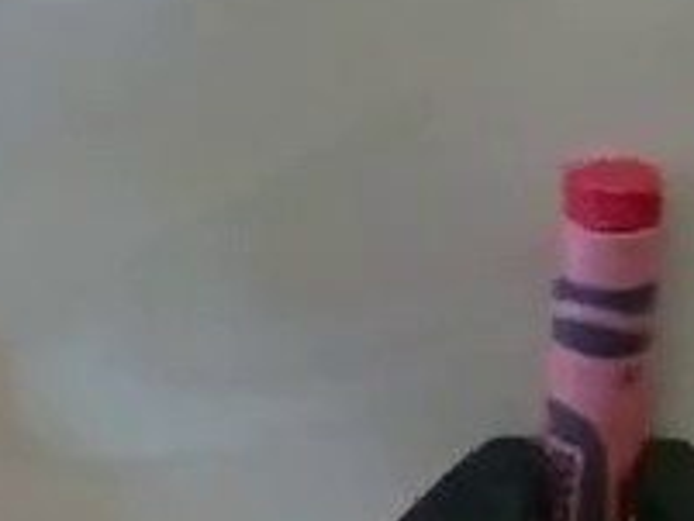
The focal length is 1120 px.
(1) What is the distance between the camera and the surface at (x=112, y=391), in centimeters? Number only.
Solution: 9.0
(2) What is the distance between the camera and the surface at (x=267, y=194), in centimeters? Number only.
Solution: 8.1
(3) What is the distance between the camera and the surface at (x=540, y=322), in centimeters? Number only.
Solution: 8.4
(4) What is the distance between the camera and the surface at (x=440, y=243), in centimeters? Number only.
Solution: 8.2
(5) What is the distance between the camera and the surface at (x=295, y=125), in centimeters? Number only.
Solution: 7.9
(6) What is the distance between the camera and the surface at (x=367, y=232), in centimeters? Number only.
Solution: 8.2
